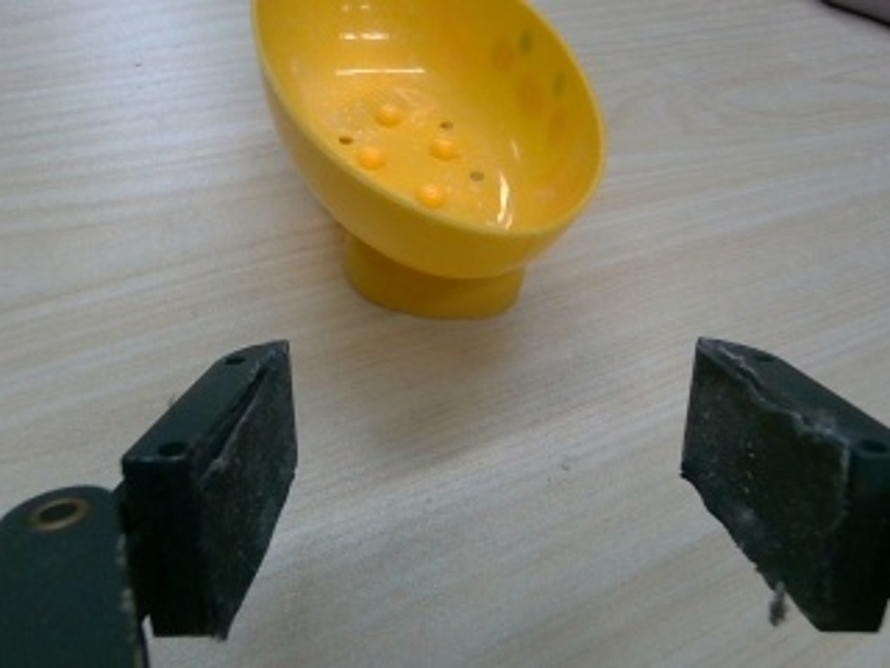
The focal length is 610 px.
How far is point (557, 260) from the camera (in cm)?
19.2
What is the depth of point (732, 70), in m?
0.284
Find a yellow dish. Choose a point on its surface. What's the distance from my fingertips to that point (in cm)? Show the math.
Where the fingertips would meet: at (496, 374), depth ~ 11.4 cm
Yellow dish: at (435, 104), depth ~ 18.2 cm
Forward = object depth - fingertip depth = 18.2 - 11.4 = 6.8 cm
Right of the fingertips ~ -1.3 cm
Down from the fingertips ~ -7.7 cm
Total distance = sqrt(forward**2 + right**2 + down**2) = sqrt(6.8**2 + (-1.3)**2 + (-7.7)**2) = 10.4 cm
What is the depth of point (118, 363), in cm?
14.7
